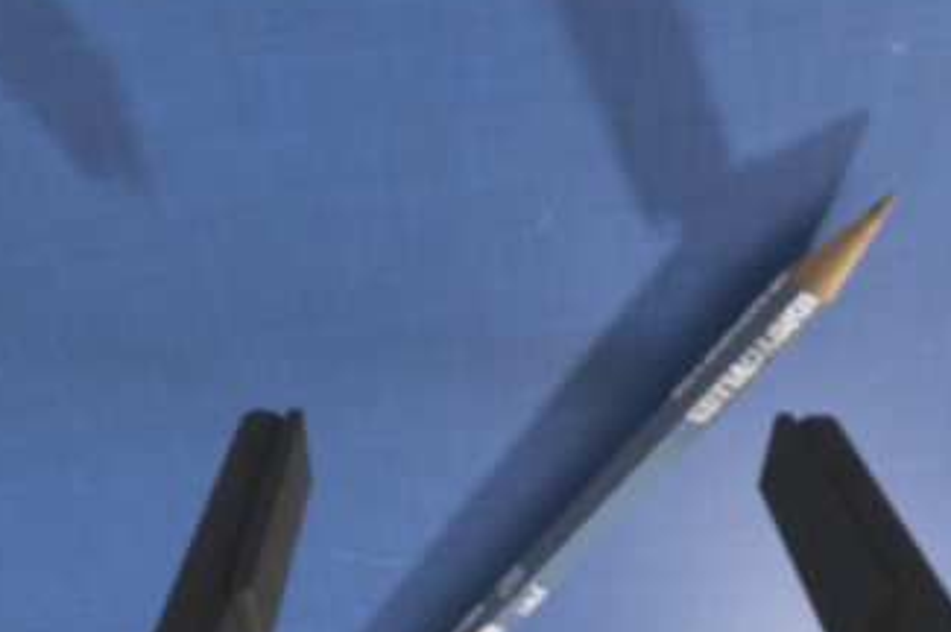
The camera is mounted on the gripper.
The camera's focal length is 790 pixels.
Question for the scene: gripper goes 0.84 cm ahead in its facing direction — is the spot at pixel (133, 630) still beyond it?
Yes.
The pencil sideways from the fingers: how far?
Right by 1.9 cm.
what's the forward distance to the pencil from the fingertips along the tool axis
Roughly 0.9 cm.
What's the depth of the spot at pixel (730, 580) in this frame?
Roughly 15.6 cm.
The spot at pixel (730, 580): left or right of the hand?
Right.
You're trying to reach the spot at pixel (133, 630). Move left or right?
Left.
